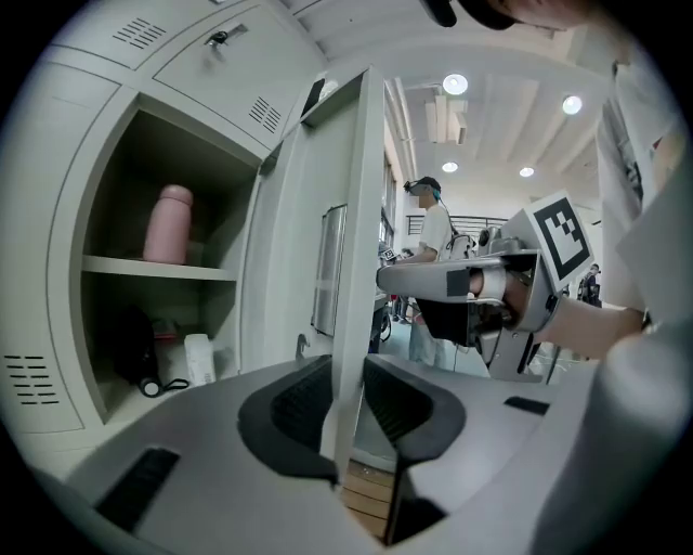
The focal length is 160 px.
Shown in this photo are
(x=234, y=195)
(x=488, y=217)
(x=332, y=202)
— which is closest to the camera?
(x=332, y=202)

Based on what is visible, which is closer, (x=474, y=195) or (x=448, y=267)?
(x=448, y=267)

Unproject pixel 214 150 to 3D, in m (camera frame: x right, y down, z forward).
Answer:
(-0.229, -0.218, 0.194)

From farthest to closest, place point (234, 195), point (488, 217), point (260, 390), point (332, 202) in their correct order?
1. point (488, 217)
2. point (234, 195)
3. point (332, 202)
4. point (260, 390)

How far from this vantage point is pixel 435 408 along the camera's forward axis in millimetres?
44

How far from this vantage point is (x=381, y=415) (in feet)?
0.27

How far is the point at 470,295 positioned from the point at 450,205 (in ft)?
18.74

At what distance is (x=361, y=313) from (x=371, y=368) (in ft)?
0.12

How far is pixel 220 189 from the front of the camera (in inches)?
14.25

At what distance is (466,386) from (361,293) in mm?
75

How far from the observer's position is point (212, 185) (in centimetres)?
33.9

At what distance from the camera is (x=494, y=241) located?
0.418ft

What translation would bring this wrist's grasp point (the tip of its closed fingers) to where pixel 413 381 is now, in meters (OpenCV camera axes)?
(0.023, -0.004, -0.044)

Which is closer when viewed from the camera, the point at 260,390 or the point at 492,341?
the point at 260,390

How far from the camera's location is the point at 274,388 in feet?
0.19

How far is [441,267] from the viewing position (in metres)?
0.11

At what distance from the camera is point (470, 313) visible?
0.443 feet

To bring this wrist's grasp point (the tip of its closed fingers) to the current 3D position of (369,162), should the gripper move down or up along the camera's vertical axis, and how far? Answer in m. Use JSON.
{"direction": "up", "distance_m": 0.137}

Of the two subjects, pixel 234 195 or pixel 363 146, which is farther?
pixel 234 195

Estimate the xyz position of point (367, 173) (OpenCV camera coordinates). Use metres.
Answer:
(0.015, -0.072, 0.104)

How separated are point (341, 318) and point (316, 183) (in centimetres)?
12.1

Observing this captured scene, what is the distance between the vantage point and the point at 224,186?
1.150ft

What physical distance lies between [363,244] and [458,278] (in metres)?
0.07

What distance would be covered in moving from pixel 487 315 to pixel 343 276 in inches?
5.87

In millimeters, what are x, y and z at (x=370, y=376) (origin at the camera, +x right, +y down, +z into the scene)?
(16, 66, 96)

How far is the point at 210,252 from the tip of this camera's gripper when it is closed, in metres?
0.55

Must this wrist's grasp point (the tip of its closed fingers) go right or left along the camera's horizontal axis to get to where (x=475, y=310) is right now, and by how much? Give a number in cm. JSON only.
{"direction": "right", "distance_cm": 11.8}
